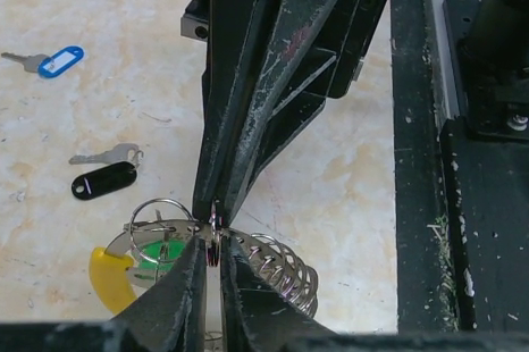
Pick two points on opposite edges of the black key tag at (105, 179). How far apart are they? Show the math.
True size ≈ 4.8 cm
Opposite edges: (72, 191), (135, 170)
Size in the image = sqrt((135 - 72)^2 + (191 - 170)^2) = 66 px
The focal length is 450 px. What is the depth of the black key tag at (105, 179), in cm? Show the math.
Depth = focal length * true size / size in the image = 450 * 4.8 / 66 = 32.7 cm
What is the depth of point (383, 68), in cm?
39.3
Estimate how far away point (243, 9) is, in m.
0.13
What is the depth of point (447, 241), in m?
0.31
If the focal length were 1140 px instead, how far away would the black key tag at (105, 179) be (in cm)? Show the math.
Depth = focal length * true size / size in the image = 1140 * 4.8 / 66 = 82.9 cm
